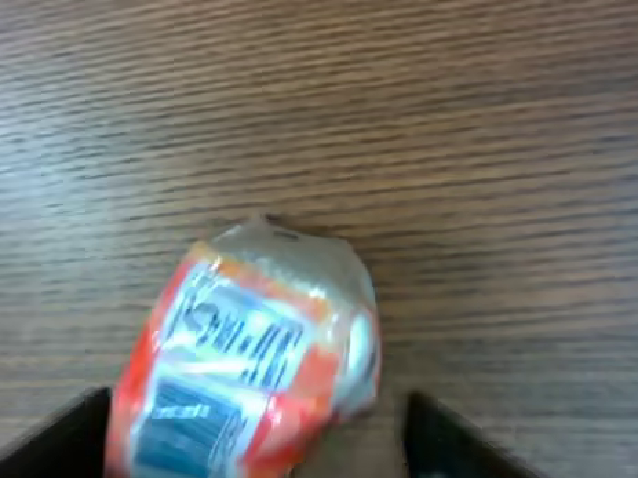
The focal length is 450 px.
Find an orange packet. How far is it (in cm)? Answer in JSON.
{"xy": [254, 353], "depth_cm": 5.8}
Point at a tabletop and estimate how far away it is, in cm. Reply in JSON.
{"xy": [510, 126], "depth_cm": 9.7}
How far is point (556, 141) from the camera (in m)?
0.096
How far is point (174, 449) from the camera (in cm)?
6.2
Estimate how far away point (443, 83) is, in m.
0.099
